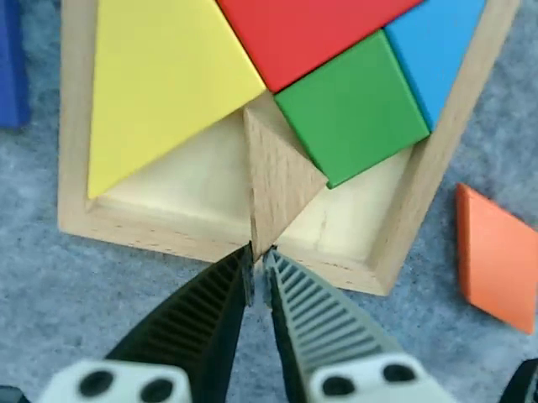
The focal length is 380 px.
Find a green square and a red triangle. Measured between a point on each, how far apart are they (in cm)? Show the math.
Green square: at (353, 108), depth ≈ 11.4 cm
Red triangle: at (312, 29), depth ≈ 10.4 cm
Gap across the image ≈ 2.3 cm
Depth gap = 11.4 - 10.4 = 1.0 cm
Total distance = sqrt(gap across the image^2 + depth gap^2) = sqrt(2.3^2 + 1.0^2) = 2.5 cm
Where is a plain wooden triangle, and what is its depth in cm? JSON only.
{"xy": [281, 171], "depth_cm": 11.9}
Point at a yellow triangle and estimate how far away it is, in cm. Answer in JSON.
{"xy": [159, 76], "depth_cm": 11.0}
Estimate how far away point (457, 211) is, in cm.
13.6
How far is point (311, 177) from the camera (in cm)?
12.2
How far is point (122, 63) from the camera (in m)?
0.109
